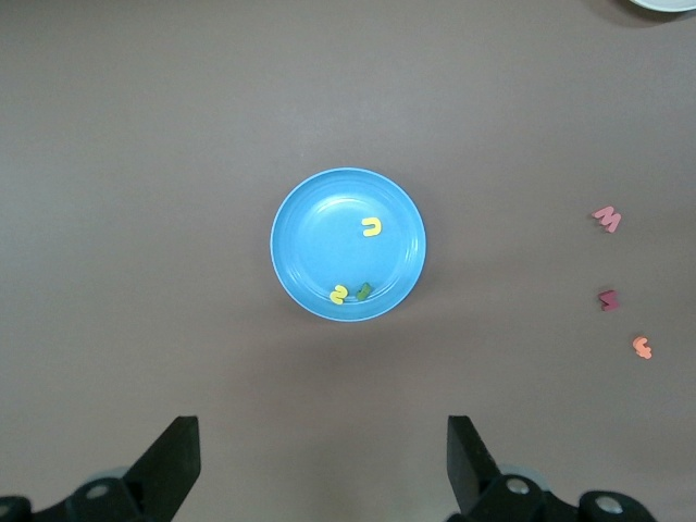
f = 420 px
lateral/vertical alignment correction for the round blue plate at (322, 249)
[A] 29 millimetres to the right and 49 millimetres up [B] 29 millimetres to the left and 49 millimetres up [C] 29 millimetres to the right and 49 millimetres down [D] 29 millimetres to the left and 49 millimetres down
[B] 29 millimetres to the left and 49 millimetres up
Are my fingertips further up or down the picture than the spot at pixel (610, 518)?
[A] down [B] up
[B] up
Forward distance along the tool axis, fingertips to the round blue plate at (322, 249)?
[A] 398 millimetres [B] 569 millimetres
[A] 398 millimetres
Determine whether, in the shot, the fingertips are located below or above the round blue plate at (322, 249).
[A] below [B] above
[A] below
